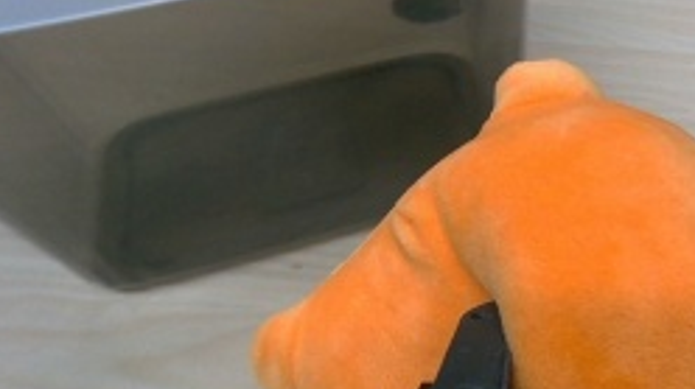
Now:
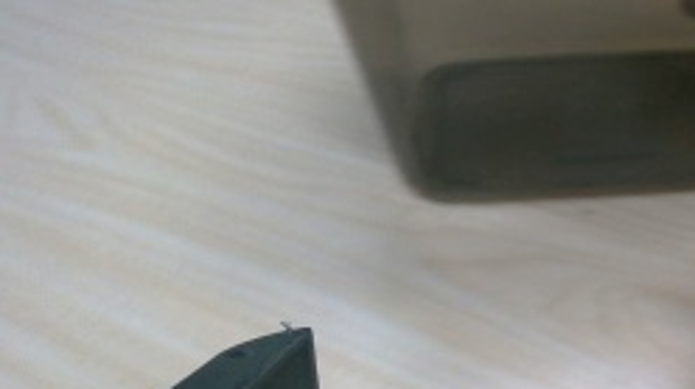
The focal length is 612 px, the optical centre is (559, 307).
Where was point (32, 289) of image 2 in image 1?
out of view
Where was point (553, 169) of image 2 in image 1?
[245, 231]
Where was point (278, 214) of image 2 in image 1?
out of view
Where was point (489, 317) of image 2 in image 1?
out of view
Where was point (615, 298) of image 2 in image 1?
hidden
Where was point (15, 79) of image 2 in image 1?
out of view
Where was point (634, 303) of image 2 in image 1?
hidden
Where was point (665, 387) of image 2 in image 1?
out of view
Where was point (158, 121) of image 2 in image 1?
out of view
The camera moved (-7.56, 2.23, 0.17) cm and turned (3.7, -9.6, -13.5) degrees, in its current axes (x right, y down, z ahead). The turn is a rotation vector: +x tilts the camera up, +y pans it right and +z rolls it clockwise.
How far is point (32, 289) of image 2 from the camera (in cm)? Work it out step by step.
In image 1: out of view, so can't triangulate
Depth ≈ 25.2 cm
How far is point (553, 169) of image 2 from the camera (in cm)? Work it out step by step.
In image 1: (245, 231)
Lens distortion: small
With the camera's turn undone = (245, 231) rotated by (-3.7, 9.6, 13.5) degrees = (386, 220)
Disparity in x = 386 − 553 = -167 px
Pixels from centre = 386 − 559 = -173 px
Depth = (focal length × move right − pixels from centre × move ahead) ÷ disparity = (612 × (-7.56) − (-173) × 0.17) ÷ (-167) = (-4626.72 − (-29.41)) ÷ (-167) = -4597.31 ÷ (-167) = 27.5 cm
